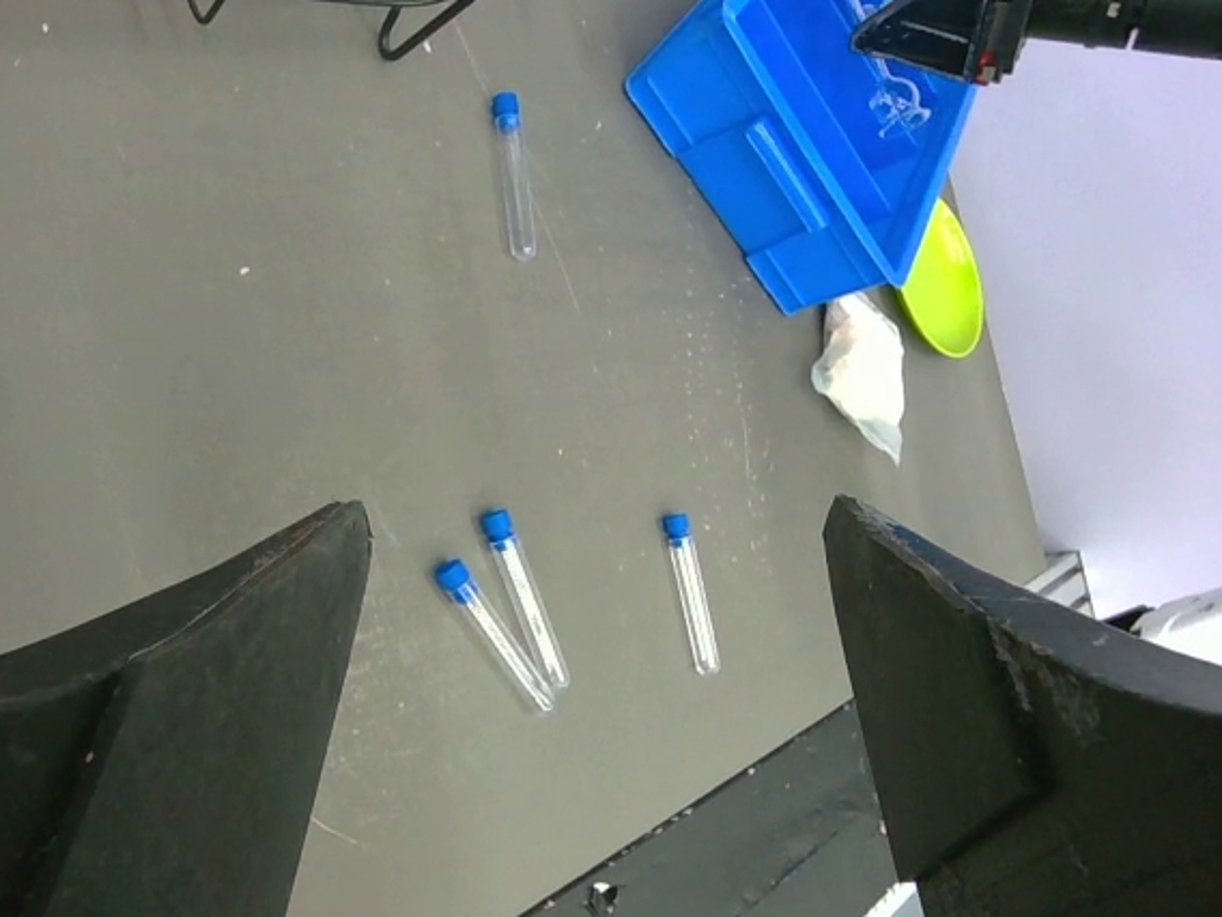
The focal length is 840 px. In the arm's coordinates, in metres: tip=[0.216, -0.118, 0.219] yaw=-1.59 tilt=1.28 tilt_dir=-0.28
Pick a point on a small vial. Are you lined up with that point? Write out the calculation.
Small vial: pixel (498, 528)
Going straight down, the gripper lands at: (221, 599)
Error right in the image ≈ 0.112 m
Error up in the image ≈ 0.037 m
Image right, in the arm's axes = (cos(yaw), sin(yaw)) = (cos(-1.59), sin(-1.59)) = (-0.019, -1.000)
Image up, in the arm's axes = (-sin(yaw), cos(yaw)) = (1.000, -0.019)
Move = error right · image right + error up · image up = 0.112 · (-0.019, -1.000) + 0.037 · (1.000, -0.019) = (0.035, -0.113) m
New position = tip + move = (0.216, -0.118) + (0.035, -0.113) = (0.251, -0.231) m
Length of the move = √(0.035² + (-0.113)²) = 0.118 m
Lined up (within 0.02 m)? 0.118 ≥ 0.02, so no
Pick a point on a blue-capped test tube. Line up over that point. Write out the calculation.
Blue-capped test tube: pixel (455, 577)
Going straight down, the gripper lands at: (221, 599)
Error right in the image ≈ 0.092 m
Error up in the image ≈ 0.014 m
Image right, in the arm's axes = (cos(yaw), sin(yaw)) = (cos(-1.59), sin(-1.59)) = (-0.019, -1.000)
Image up, in the arm's axes = (-sin(yaw), cos(yaw)) = (1.000, -0.019)
Move = error right · image right + error up · image up = 0.092 · (-0.019, -1.000) + 0.014 · (1.000, -0.019) = (0.012, -0.092) m
New position = tip + move = (0.216, -0.118) + (0.012, -0.092) = (0.228, -0.210) m
Length of the move = √(0.012² + (-0.092)²) = 0.093 m
Lined up to begin with (within 0.02 m)? 0.093 ≥ 0.02, so no
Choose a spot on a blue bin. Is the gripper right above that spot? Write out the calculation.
Blue bin: pixel (756, 89)
Going straight down, the gripper lands at: (221, 599)
Error right in the image ≈ 0.222 m
Error up in the image ≈ 0.282 m
Image right, in the arm's axes = (cos(yaw), sin(yaw)) = (cos(-1.59), sin(-1.59)) = (-0.019, -1.000)
Image up, in the arm's axes = (-sin(yaw), cos(yaw)) = (1.000, -0.019)
Move = error right · image right + error up · image up = 0.222 · (-0.019, -1.000) + 0.282 · (1.000, -0.019) = (0.278, -0.227) m
New position = tip + move = (0.216, -0.118) + (0.278, -0.227) = (0.494, -0.345) m
Length of the move = √(0.278² + (-0.227)²) = 0.359 m
Lined up (within 0.02 m)? 0.359 ≥ 0.02, so no
